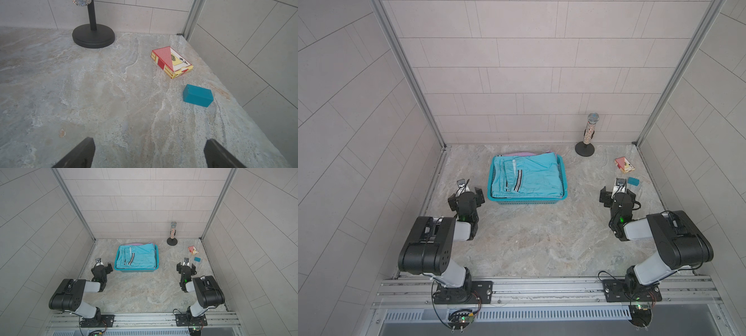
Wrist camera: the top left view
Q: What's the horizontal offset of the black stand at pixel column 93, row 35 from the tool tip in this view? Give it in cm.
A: Left by 17.1 cm.
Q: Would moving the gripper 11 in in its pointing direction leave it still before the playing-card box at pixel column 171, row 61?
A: No.
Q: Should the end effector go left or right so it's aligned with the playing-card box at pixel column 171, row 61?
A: Right.
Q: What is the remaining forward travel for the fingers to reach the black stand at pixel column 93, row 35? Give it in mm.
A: 286 mm.
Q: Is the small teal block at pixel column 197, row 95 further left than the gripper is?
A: No.
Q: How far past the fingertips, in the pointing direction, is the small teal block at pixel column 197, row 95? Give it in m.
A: 0.129 m.
